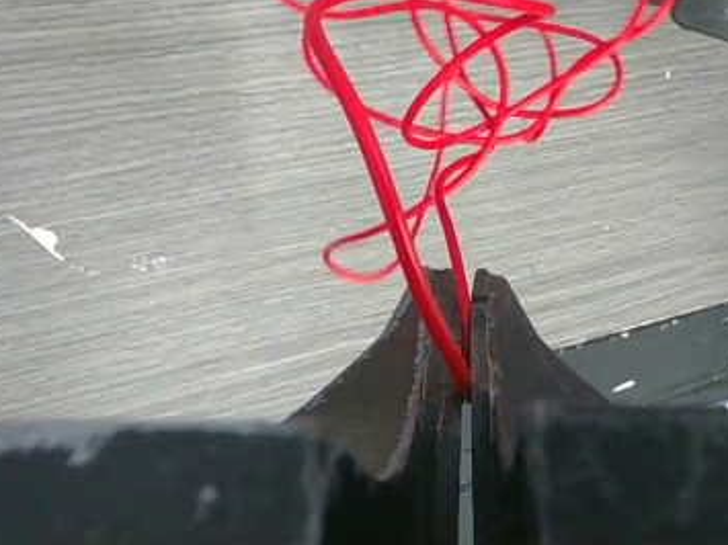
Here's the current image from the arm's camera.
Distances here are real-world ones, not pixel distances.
How far does the spot at pixel (x=558, y=302) sit from the spot at pixel (x=688, y=537)? Tell me briefly.

Roughly 358 mm.

Which object lies further away from the lens, the spot at pixel (x=640, y=287) or the spot at pixel (x=199, y=367)? Tell me briefly.

Looks like the spot at pixel (x=640, y=287).

The spot at pixel (x=101, y=265) or the spot at pixel (x=688, y=537): which one is farther away from the camera? Tell me briefly.

The spot at pixel (x=101, y=265) lies farther out.

distance camera the spot at pixel (x=558, y=302)
Tell me briefly.

The spot at pixel (x=558, y=302) sits about 380 mm away.

Quick one: depth of the spot at pixel (x=185, y=402)? Tell me briefly.

343 mm or so.

Depth to the spot at pixel (x=472, y=257), please. Tell me briefly.

It's 358 mm away.

What distance is there between the spot at pixel (x=185, y=402) and the spot at pixel (x=101, y=265)? Tell me briefly.

67 mm

